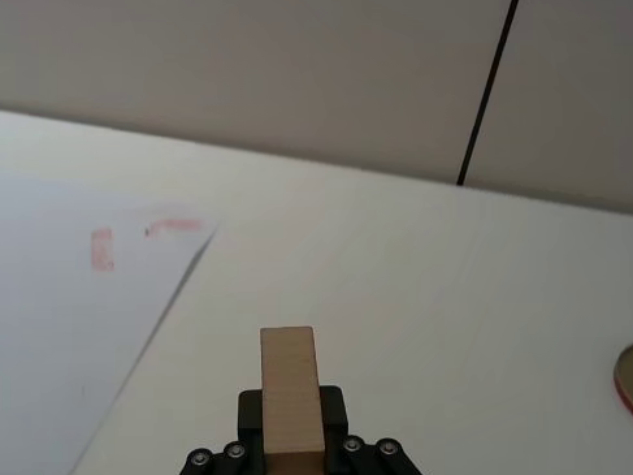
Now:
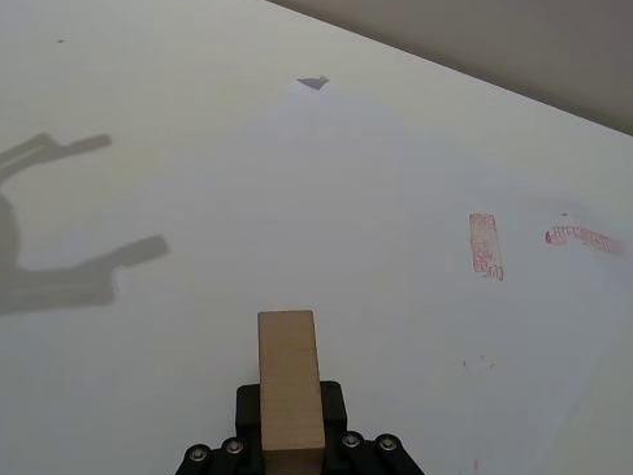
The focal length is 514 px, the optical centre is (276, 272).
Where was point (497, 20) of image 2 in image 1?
[143, 128]
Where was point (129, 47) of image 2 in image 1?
out of view
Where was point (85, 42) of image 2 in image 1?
out of view
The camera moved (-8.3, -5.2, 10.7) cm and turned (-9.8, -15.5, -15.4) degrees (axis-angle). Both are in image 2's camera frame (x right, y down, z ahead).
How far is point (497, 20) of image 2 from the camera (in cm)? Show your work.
Match in image 1: (143, 128)
Lens distortion: small
With the camera's turn undone = (143, 128) rotated by (9.8, 15.5, 15.4) degrees = (336, 19)
Shift in x = 336 − 497 = -161 px
Pixels from centre = 336 − 276 = 60 px
Depth = (focal length × move right − pixels from centre × move ahead) / shift = (514 × (-8.3) − 60 × 10.7) / (-161) = (-4266.2 − 642) / (-161) = -4908.2 / (-161) = 30.5 cm
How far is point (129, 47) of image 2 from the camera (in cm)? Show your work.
Match in image 1: out of view, so can't triangulate
Depth ≈ 29.2 cm
